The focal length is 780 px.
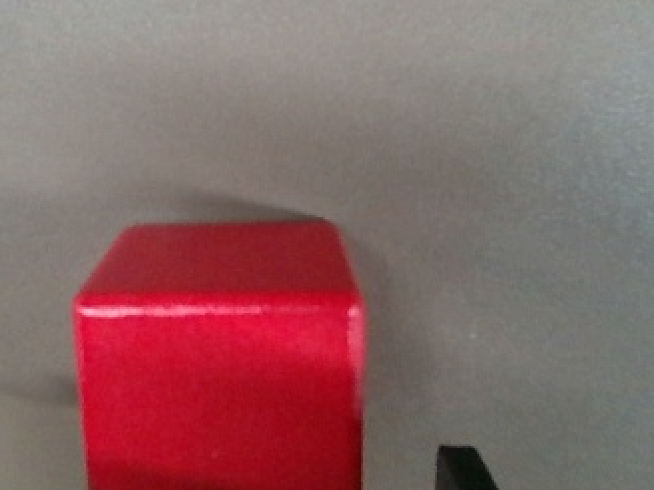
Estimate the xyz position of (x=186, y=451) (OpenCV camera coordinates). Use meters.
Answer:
(-0.025, 0.036, 0.135)

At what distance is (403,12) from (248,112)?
3.9 centimetres

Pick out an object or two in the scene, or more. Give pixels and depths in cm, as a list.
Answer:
- red cube [222,381]: 13.2 cm

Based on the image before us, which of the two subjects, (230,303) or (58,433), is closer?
(230,303)

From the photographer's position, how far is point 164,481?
0.136 metres

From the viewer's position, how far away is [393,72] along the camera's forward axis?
0.167m

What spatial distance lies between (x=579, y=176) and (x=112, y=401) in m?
0.111

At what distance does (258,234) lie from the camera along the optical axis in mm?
165

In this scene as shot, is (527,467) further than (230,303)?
Yes

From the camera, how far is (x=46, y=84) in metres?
0.163

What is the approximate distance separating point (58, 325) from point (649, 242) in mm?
137

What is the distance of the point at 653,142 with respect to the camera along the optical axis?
175mm

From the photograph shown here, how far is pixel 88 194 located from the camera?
0.170 metres

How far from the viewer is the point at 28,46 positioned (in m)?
0.160

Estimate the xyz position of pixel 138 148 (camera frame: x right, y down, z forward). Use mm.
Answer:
(-42, -22, 168)

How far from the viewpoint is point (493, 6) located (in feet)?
0.539

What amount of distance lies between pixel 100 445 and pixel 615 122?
0.126 meters

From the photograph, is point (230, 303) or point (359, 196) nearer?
point (230, 303)
